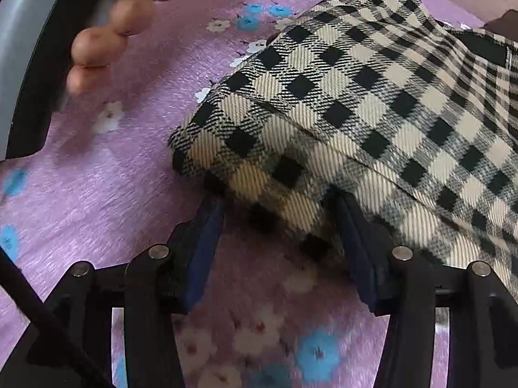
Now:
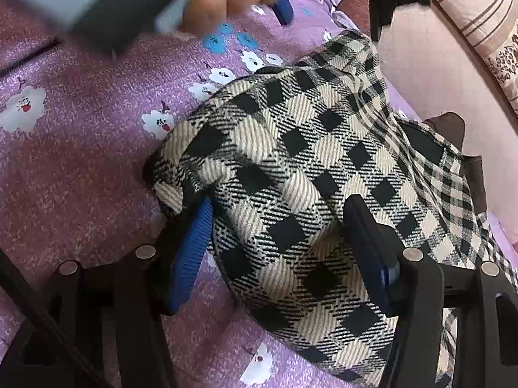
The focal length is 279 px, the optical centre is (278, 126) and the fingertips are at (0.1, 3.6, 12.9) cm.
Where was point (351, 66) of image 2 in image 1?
out of view
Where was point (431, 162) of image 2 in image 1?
[494, 63]
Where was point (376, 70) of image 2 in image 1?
out of view
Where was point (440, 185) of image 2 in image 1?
[507, 85]
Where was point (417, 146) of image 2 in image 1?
[478, 50]
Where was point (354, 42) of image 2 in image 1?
out of view
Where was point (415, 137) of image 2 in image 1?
[474, 43]
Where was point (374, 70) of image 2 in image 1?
out of view
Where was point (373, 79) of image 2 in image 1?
out of view
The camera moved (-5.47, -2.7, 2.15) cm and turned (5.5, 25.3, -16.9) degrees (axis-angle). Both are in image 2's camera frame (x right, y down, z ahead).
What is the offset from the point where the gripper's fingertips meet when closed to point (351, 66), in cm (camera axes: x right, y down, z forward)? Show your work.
Same point in image 1: out of view, so can't triangulate
Depth by eye ≈ 22.9 cm
Right of the camera ≈ 6.3 cm
Down from the camera ≈ -5.1 cm
From the fingertips = (right, down, depth) - fingertips = (6.3, -5.1, 22.9) - (0.1, 3.6, 12.9) = (6.2, -8.7, 10.0) cm
Is that point where the fingertips would close? no
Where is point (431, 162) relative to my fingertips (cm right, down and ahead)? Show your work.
Same point in image 1: (494, 63)
Lens distortion: too large to triangulate
Depth by eye ≈ 26.6 cm
Right of the camera ≈ 16.5 cm
Down from the camera ≈ 3.9 cm
From the fingertips = (right, down, depth) - fingertips = (16.5, 3.9, 26.6) - (0.1, 3.6, 12.9) = (16.4, 0.3, 13.7) cm
Is that point where the fingertips would close? no
